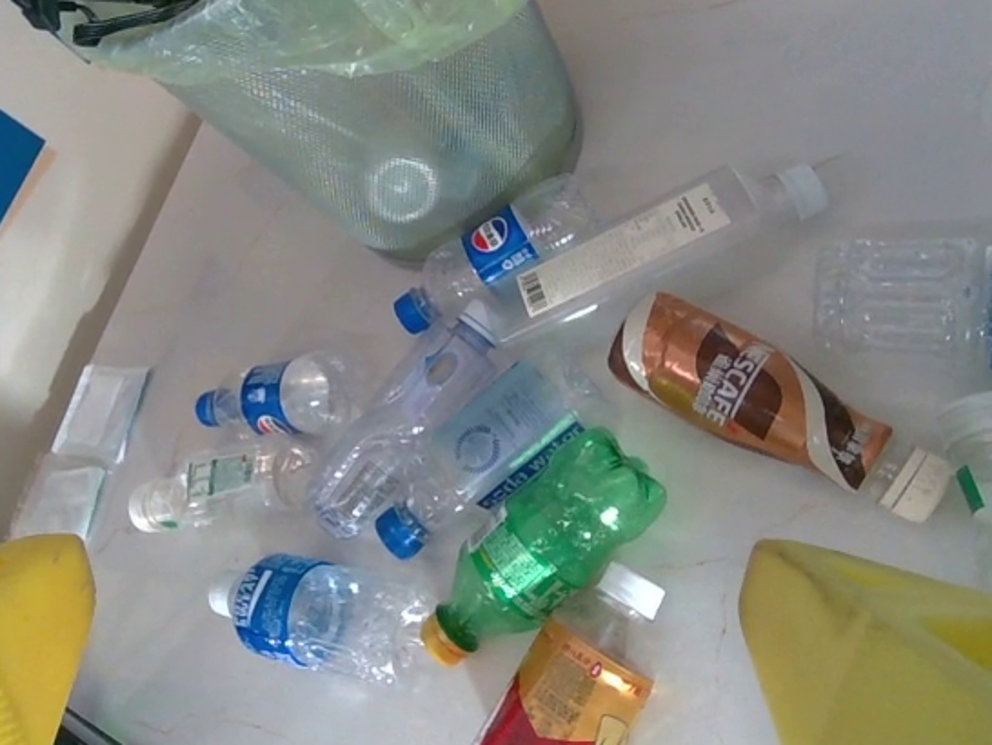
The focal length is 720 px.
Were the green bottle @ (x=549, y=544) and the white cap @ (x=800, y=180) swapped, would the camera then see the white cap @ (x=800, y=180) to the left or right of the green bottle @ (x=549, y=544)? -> left
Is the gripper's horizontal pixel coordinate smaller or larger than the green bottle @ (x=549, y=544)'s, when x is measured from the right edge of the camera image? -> larger
